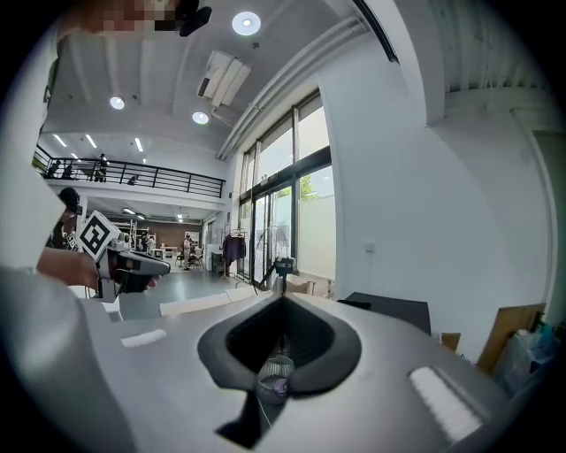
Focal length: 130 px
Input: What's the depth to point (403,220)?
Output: 3.1 feet
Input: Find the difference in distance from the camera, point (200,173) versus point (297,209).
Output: 6.6 feet
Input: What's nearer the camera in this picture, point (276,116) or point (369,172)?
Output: point (369,172)
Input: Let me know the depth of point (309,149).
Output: 7.5 feet
